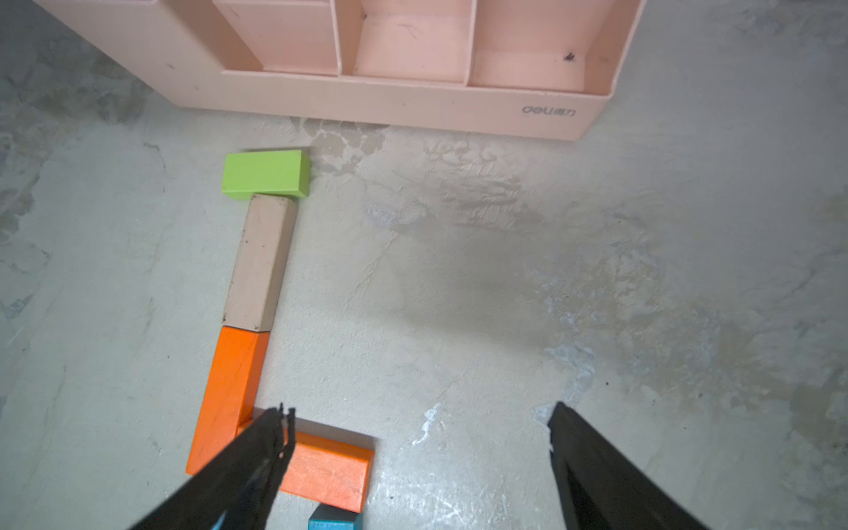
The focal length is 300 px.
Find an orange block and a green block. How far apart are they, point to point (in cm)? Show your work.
Orange block: at (240, 352), depth ≈ 20.2 cm
Green block: at (260, 172), depth ≈ 22.1 cm
Offset across the image ≈ 12.0 cm
Depth offset = 22.1 - 20.2 = 1.9 cm
Distance = sqrt(offset across the image^2 + depth offset^2) = sqrt(12.0^2 + 1.9^2) = 12.1 cm
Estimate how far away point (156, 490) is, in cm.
20.8
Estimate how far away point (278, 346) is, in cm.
21.4
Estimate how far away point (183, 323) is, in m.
0.225
